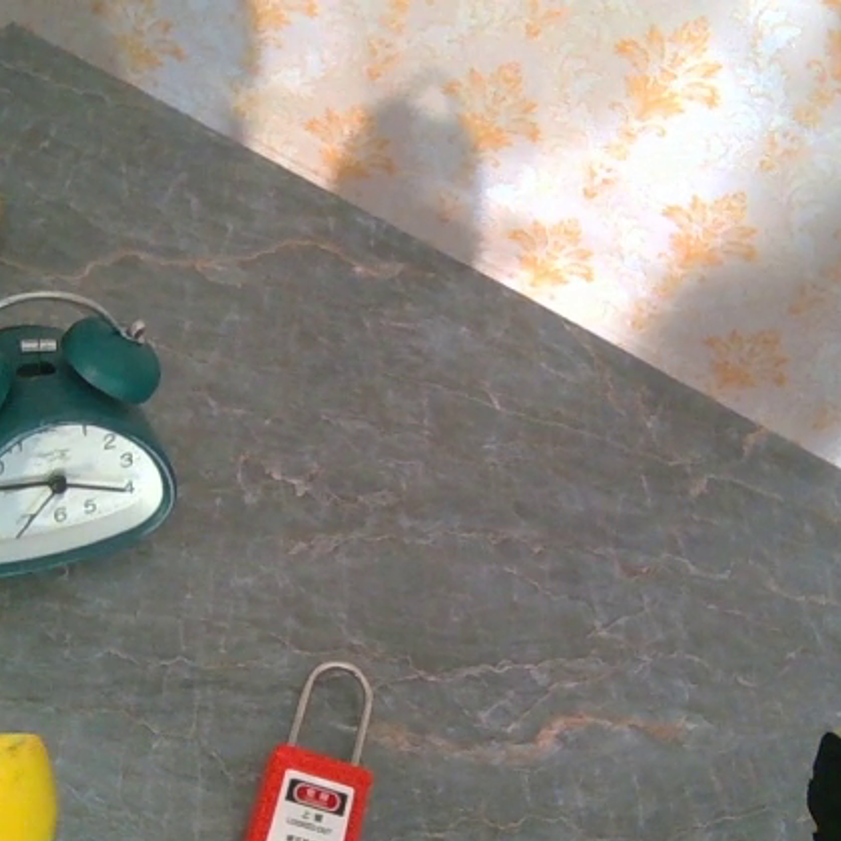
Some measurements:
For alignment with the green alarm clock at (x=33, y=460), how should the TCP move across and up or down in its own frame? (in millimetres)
left 141 millimetres; down 43 millimetres
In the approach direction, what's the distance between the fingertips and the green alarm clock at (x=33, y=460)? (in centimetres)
around 18.5 centimetres
